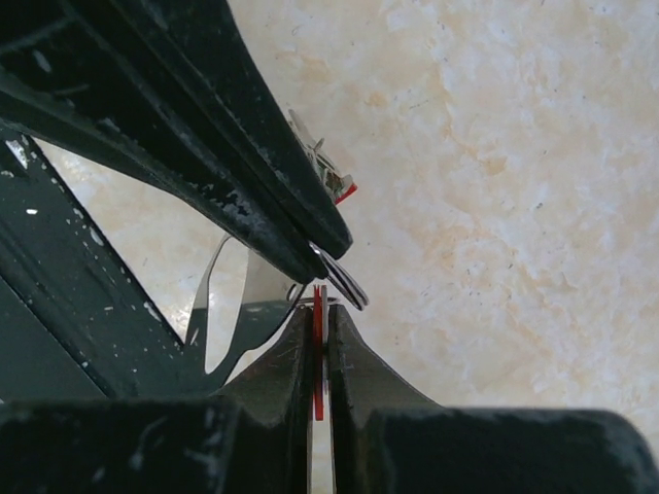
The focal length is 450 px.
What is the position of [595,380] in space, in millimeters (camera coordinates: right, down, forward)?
(268, 134, 440)

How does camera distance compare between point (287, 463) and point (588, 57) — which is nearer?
point (287, 463)

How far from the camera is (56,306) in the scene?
0.30 metres

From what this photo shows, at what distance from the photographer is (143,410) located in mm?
33

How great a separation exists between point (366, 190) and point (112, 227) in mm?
178

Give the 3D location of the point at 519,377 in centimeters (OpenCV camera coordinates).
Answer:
(17.9, 12.3, 41.4)

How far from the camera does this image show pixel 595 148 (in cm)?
37.5

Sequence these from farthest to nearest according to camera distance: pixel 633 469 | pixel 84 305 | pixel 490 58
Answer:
pixel 490 58 > pixel 84 305 > pixel 633 469

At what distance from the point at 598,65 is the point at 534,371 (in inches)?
10.76

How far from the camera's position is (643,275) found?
42.2 cm

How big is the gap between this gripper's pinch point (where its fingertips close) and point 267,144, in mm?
95

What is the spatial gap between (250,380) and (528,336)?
382 mm

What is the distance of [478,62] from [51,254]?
1.076ft

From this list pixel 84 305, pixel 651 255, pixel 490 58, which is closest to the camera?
pixel 84 305

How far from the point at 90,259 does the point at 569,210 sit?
38.1 cm

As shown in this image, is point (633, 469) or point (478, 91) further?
point (478, 91)

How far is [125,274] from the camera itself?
1.002ft

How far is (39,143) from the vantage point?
275mm

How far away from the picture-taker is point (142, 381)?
324mm

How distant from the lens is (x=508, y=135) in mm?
351

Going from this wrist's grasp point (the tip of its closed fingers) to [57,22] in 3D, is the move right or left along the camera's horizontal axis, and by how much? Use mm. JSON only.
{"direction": "left", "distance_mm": 24}

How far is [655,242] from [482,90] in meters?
0.24

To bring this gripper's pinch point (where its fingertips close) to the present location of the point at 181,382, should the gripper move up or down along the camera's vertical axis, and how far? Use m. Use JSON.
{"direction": "down", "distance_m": 0.080}

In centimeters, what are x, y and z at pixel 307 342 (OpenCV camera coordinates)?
(-0.5, 2.3, 10.8)

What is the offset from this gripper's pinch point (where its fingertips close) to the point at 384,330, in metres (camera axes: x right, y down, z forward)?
(0.047, 0.048, 0.217)

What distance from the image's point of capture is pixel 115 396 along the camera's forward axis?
1.052ft
